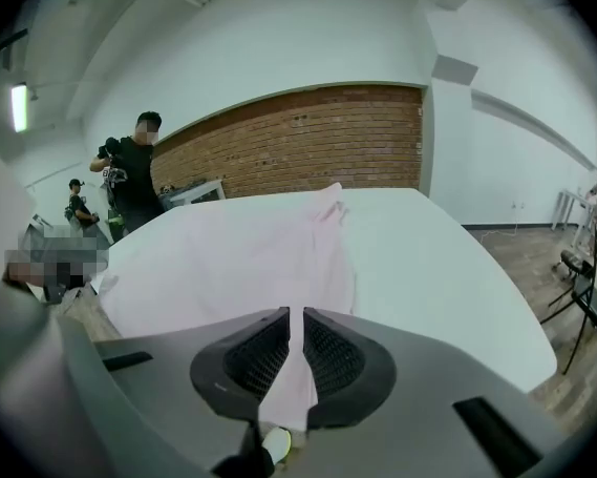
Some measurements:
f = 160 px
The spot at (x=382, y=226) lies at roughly 275 millimetres from the camera.
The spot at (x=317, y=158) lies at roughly 1350 millimetres from the camera.
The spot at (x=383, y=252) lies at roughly 233 millimetres from the camera.
